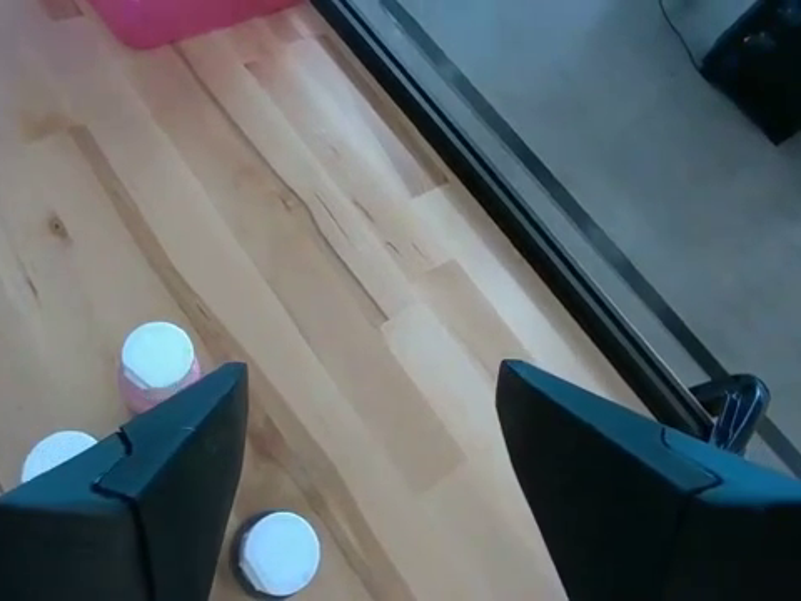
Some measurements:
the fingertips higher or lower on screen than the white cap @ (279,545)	higher
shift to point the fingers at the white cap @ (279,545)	0.030 meters left; 0.093 meters down
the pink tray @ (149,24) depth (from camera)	0.402 meters
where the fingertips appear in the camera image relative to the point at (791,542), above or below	above
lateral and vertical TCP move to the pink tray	0.149 meters left; 0.103 meters up
